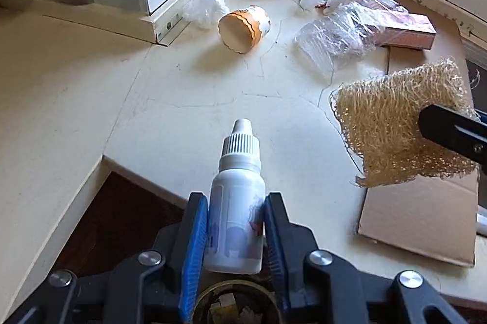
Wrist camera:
Between the cream countertop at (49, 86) and the small white dropper bottle, the one more in the foreground is the small white dropper bottle.
Between the trash bin and the orange paper cup, the one that lies farther from the camera is the trash bin.
The breadth of the orange paper cup is about 7 cm.
